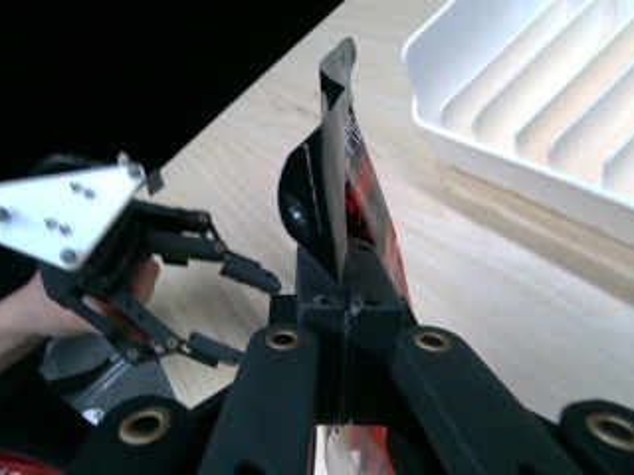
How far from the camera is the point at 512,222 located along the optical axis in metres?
0.287

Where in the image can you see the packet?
(335, 169)

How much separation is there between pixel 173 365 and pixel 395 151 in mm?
257

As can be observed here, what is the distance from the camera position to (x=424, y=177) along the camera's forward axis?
34.0 cm

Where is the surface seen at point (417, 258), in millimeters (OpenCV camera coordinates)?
(68, 14, 302)

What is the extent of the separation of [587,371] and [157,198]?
44.3 centimetres

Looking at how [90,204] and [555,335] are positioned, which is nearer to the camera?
[90,204]

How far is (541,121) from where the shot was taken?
0.815 feet

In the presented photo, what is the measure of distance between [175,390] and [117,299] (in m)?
0.120

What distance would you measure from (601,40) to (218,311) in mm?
335

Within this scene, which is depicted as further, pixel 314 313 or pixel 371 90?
pixel 371 90

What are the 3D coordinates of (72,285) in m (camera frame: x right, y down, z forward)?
(-0.141, 0.028, 0.238)

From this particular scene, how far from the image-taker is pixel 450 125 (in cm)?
28.8

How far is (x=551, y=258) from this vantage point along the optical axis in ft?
0.861

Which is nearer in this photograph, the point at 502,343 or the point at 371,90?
the point at 502,343

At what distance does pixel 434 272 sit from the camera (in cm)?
29.0

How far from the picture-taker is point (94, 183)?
202 mm

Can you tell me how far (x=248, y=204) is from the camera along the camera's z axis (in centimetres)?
41.9
